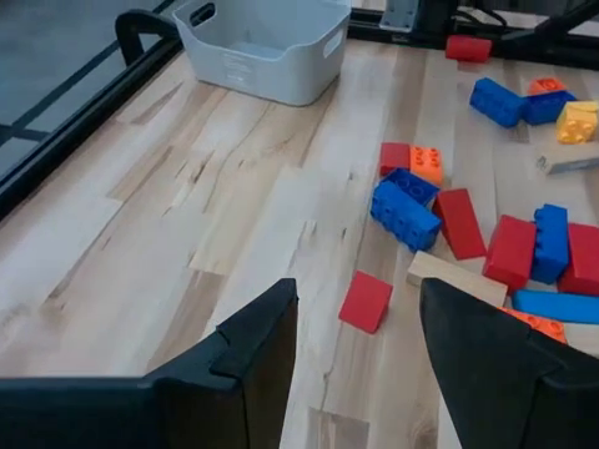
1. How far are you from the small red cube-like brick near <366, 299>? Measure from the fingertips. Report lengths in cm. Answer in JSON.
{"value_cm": 20.3}
